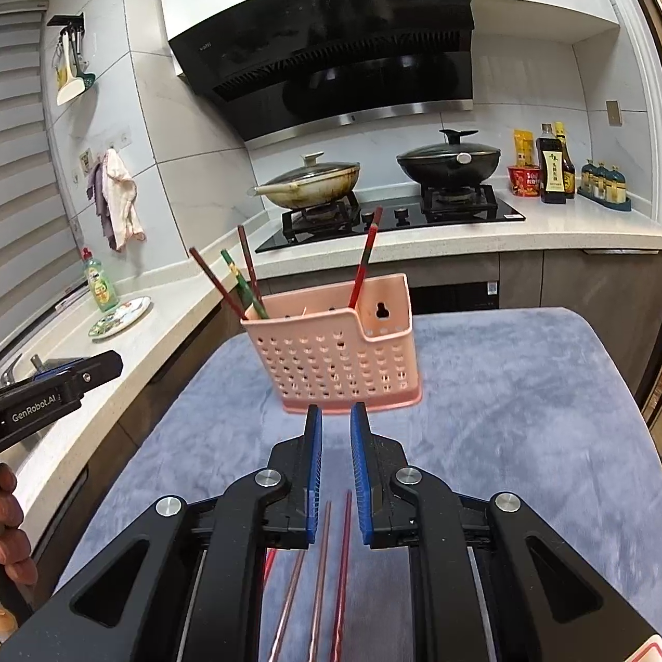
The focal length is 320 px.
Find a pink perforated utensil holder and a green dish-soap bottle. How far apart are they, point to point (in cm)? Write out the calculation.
Pink perforated utensil holder: at (325, 353), depth: about 34.7 cm
Green dish-soap bottle: at (102, 289), depth: about 83.6 cm
Gap across the image: about 75.4 cm
Depth gap = 83.6 - 34.7 = 48.9 cm
Total distance = sqrt(gap across the image^2 + depth gap^2) = sqrt(75.4^2 + 48.9^2) = 89.9 cm
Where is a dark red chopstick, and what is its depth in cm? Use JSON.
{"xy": [345, 541], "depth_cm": 25.1}
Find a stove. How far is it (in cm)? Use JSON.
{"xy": [336, 219], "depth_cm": 95.8}
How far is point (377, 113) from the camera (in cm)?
94.6
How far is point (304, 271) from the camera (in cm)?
78.2
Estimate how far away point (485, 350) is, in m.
0.42
